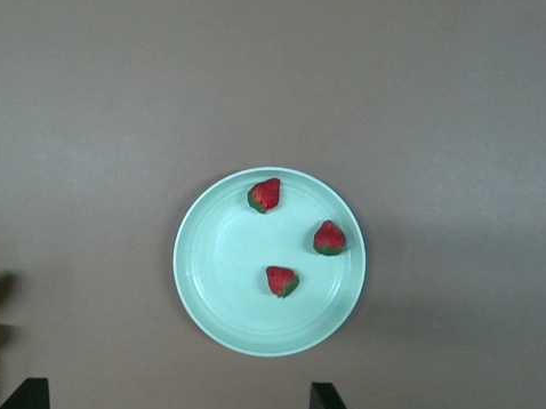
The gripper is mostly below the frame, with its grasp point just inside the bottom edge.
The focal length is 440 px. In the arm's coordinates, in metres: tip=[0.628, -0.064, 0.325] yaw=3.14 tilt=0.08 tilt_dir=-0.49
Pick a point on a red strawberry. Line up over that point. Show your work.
Red strawberry: at (264, 197)
Where the gripper would land: (219, 280)
Gap right in the image ≈ 0.049 m
Gap up in the image ≈ 0.089 m
Image right, in the arm's axes = (cos(yaw), sin(yaw)) = (cos(3.14), sin(3.14)) = (-1.000, 0.002)
Image up, in the arm's axes = (-sin(yaw), cos(yaw)) = (-0.002, -1.000)
Move = gap right · image right + gap up · image up = 0.049 · (-1.000, 0.002) + 0.089 · (-0.002, -1.000) = (-0.049, -0.089) m
Target = tip + move = (0.628, -0.064) + (-0.049, -0.089) = (0.579, -0.153) m
Distance to move = √((-0.049)² + (-0.089)²) = 0.102 m
Already lined up (within 0.02 m)? 0.102 ≥ 0.02, so no
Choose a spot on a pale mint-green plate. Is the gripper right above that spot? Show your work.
Pale mint-green plate: at (225, 245)
Where the gripper would land: (219, 280)
Gap right in the image ≈ 0.008 m
Gap up in the image ≈ 0.039 m
Image right, in the arm's axes = (cos(yaw), sin(yaw)) = (cos(3.14), sin(3.14)) = (-1.000, 0.002)
Image up, in the arm's axes = (-sin(yaw), cos(yaw)) = (-0.002, -1.000)
Move = gap right · image right + gap up · image up = 0.008 · (-1.000, 0.002) + 0.039 · (-0.002, -1.000) = (-0.008, -0.039) m
Target = tip + move = (0.628, -0.064) + (-0.008, -0.039) = (0.620, -0.103) m
Distance to move = √((-0.008)² + (-0.039)²) = 0.040 m
Lined up (within 0.02 m)? 0.040 ≥ 0.02, so no
